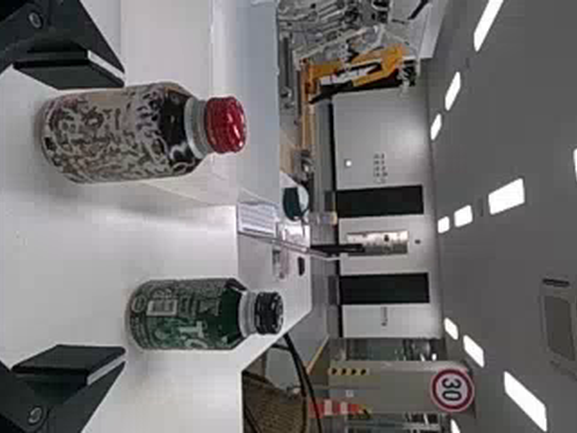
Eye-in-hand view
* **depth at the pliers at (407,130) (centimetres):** pliers not found
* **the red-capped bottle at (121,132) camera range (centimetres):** 24
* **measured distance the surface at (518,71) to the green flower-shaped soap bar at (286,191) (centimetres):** no green flower-shaped soap bar visible
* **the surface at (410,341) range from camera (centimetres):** 731
